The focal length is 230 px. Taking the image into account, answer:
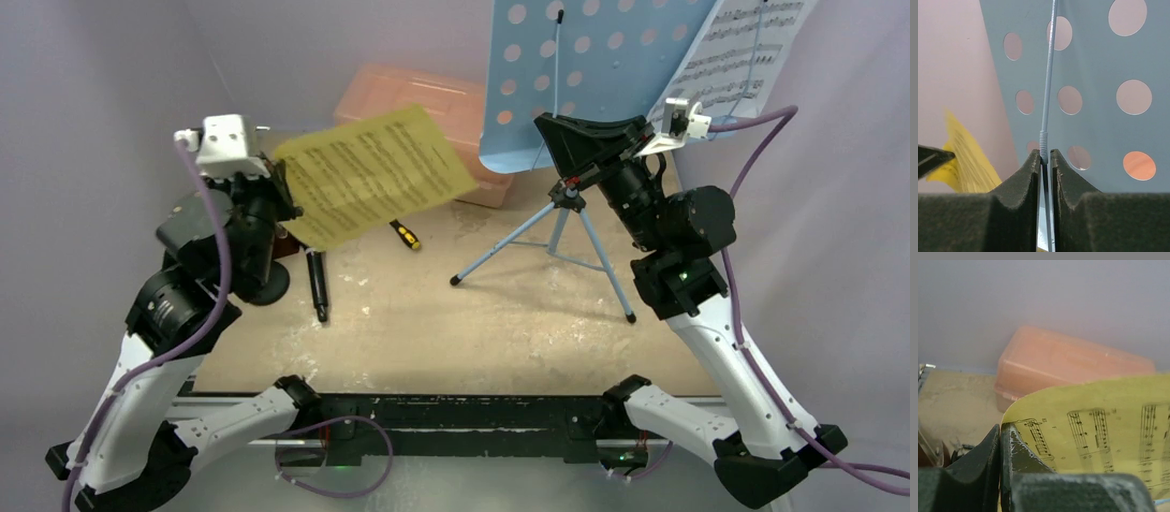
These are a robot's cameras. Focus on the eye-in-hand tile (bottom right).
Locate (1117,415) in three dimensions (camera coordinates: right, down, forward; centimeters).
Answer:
(4.4, 1.8, 14.1)

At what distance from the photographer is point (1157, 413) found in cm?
14.3

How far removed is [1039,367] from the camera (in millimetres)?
561

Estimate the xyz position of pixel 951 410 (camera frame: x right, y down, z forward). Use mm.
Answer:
(-289, 78, 674)

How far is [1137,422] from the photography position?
0.479 feet

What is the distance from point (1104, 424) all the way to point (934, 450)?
0.457 meters

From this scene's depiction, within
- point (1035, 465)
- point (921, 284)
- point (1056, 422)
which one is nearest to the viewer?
point (1035, 465)

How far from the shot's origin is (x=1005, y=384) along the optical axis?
1.961 feet

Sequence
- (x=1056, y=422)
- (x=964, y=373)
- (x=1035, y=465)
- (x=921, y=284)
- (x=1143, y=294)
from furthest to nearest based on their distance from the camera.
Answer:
(x=964, y=373)
(x=1143, y=294)
(x=921, y=284)
(x=1056, y=422)
(x=1035, y=465)

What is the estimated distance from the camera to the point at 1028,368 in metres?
0.556

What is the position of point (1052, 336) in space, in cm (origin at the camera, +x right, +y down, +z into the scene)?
(2.1, -14.0, 65.6)

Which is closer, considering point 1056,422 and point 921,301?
point 1056,422

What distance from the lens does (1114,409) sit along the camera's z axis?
13.8 cm

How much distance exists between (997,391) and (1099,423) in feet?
1.633

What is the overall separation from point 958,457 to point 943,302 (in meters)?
0.441

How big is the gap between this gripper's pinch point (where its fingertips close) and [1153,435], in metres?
0.097

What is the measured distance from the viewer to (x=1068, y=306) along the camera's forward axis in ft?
2.160

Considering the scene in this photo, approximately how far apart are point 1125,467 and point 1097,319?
1.931 ft

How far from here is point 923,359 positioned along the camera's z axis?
2.532ft

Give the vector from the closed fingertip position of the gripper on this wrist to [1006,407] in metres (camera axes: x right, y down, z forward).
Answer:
(-0.088, 0.037, 0.521)

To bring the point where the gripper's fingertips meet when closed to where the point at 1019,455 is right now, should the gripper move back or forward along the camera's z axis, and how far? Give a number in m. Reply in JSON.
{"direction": "back", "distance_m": 0.058}

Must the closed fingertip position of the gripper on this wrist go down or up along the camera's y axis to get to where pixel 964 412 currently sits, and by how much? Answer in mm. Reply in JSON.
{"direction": "down", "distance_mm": 58}

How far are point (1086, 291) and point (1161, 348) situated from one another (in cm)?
33.6

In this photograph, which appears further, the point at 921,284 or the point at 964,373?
the point at 964,373

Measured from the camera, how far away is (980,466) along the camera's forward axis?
0.248ft

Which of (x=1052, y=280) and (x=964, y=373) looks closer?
(x=1052, y=280)
